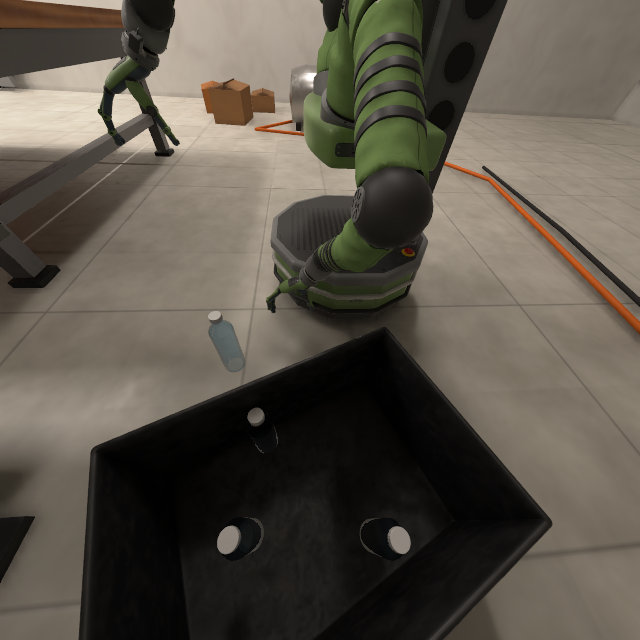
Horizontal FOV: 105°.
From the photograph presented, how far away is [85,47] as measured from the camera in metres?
1.07

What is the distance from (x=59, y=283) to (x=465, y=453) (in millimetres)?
1595

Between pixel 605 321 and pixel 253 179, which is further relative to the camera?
pixel 253 179

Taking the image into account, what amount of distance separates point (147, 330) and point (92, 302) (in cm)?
31.1

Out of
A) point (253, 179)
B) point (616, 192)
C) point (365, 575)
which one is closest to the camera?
point (365, 575)

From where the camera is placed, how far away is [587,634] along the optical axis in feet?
1.63

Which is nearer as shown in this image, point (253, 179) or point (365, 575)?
point (365, 575)

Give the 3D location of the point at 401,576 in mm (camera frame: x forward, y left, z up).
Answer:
(493, -165, -520)

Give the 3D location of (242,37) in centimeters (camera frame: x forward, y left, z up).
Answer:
(329.3, 104.9, 382.5)

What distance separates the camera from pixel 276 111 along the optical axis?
3.40 m

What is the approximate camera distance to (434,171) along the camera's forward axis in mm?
730

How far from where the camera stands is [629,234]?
160.6cm

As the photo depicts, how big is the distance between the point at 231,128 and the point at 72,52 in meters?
2.04

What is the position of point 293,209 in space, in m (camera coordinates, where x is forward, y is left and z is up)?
(1.054, 0.115, 0.479)

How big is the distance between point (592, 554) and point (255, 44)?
5.38 meters

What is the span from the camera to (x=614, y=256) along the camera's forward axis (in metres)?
1.42

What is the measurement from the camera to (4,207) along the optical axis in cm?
93.7

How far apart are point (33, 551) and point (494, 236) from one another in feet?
7.26

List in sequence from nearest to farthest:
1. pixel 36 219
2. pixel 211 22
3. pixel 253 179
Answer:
pixel 36 219, pixel 253 179, pixel 211 22

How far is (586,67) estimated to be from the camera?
374.8cm

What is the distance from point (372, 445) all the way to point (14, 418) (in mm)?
1038

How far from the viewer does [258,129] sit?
104.73 inches

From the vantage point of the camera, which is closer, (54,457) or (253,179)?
(54,457)
